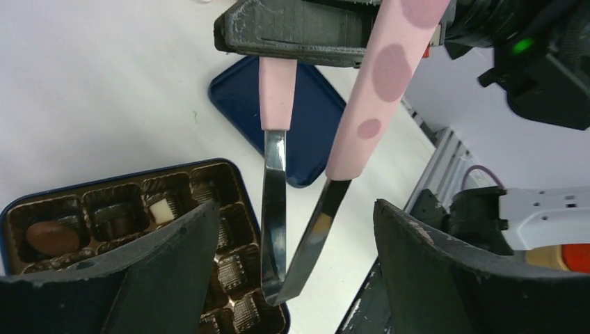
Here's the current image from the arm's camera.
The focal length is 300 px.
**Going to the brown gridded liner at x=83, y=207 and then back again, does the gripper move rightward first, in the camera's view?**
No.

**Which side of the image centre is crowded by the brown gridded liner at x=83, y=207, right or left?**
Left.

